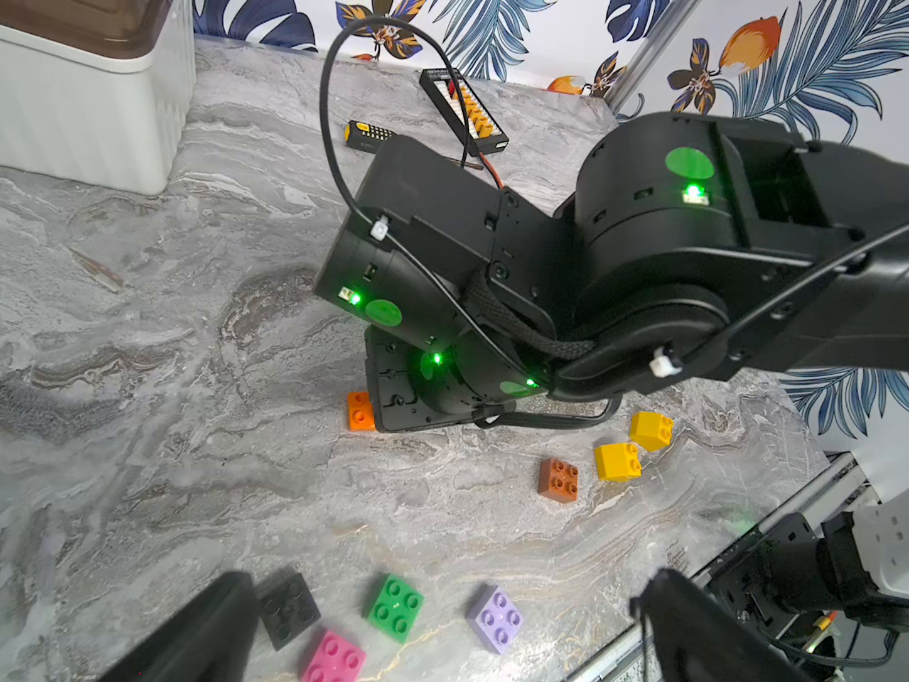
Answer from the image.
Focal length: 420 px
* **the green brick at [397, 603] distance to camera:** 30.9 centimetres
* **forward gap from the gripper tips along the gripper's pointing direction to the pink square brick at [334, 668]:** 10.0 centimetres
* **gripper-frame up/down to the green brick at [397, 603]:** Down 20.2 centimetres
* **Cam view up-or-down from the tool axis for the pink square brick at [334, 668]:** Down
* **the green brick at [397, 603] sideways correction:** Left 4.1 centimetres
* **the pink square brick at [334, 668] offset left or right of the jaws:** Left 7.9 centimetres
